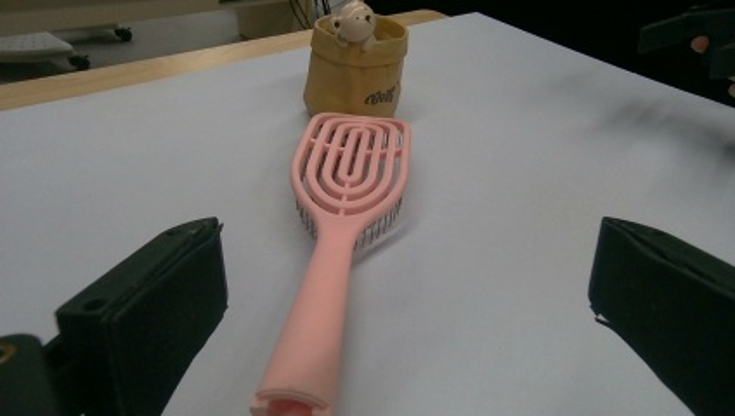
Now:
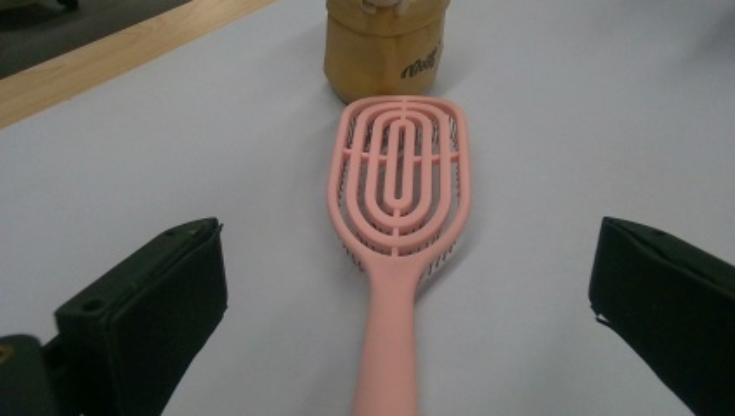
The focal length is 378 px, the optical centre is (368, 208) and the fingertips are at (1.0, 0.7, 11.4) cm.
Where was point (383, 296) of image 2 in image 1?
[326, 244]
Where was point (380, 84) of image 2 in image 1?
[347, 105]
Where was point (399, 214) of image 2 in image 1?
[349, 185]
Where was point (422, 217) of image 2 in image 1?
[366, 189]
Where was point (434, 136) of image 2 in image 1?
[384, 139]
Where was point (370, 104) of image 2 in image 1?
[336, 116]
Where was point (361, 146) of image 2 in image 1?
[324, 139]
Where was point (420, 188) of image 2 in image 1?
[368, 170]
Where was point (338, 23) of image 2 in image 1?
[318, 56]
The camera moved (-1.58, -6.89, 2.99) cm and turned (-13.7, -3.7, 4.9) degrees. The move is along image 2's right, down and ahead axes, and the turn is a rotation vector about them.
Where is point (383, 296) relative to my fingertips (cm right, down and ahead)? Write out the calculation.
In image 1: (326, 244)
Lens distortion: small
Without the rotation = (326, 244) rotated by (13.7, 3.7, -4.9) degrees = (350, 156)
Parallax in y = 156 − 296 = -140 px
Pixels from centre = 156 − 208 = -52 px
Depth = (focal length × move down − pixels from centre × move ahead) / parallax = (378 × (-6.89) − (-52) × 2.99) / (-140) = (-2604.42 − (-155.48)) / (-140) = -2448.94 / (-140) = 17.5 cm
Right of the camera = (x − centre x) × depth / focal length = (383 − 368) × 17.5 / 378 = 0.7 cm
Down from the camera = (y − centre y) × depth / focal length = (296 − 208) × 17.5 / 378 = 4.1 cm
Offset = (right, down, depth) − fingertips = (0.7, 4.1, 17.5) − (1.0, 0.7, 11.4) = (-0.3, 3.4, 6.1) cm
Between the fingers? no
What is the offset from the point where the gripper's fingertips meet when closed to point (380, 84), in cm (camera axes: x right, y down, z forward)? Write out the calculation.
In image 1: (347, 105)
Lens distortion: small
Without the rotation = (347, 105) rotated by (13.7, 3.7, -4.9) degrees = (357, 1)
Parallax in y = 1 − 84 = -83 px
Pixels from centre = 1 − 208 = -207 px
Depth = (focal length × move down − pixels from centre × move ahead) / parallax = (378 × (-6.89) − (-207) × 2.99) / (-83) = (-2604.42 − (-618.93)) / (-83) = -1985.49 / (-83) = 23.9 cm
Right of the camera = (x − centre x) × depth / focal length = (380 − 368) × 23.9 / 378 = 0.8 cm
Down from the camera = (y − centre y) × depth / focal length = (84 − 208) × 23.9 / 378 = -7.8 cm
Offset = (right, down, depth) − fingertips = (0.8, -7.8, 23.9) − (1.0, 0.7, 11.4) = (-0.2, -8.5, 12.5) cm
Between the fingers? no
